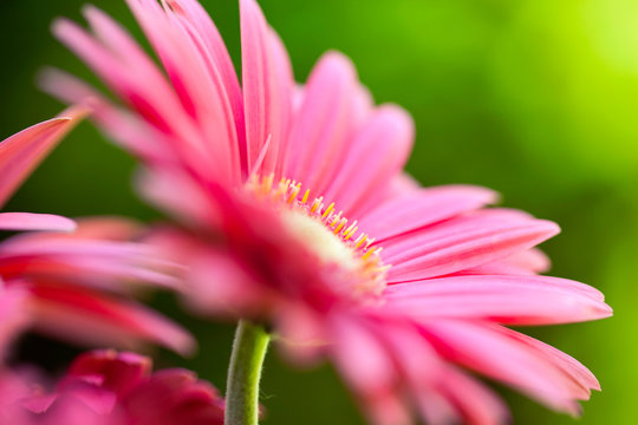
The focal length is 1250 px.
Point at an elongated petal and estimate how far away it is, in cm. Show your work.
Pixel: (497, 299)
Opposite edges: (386, 296), (611, 311)
Apparent size = √((611 - 386)² + (311 - 296)²) = 225 px
Real size ≈ 2.9 cm
Distance from the camera = focal length × real size / apparent size = 1250 × 2.9 / 225 = 16.1 cm
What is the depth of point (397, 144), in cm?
22.5
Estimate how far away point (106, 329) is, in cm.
18.3
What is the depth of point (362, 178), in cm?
21.8
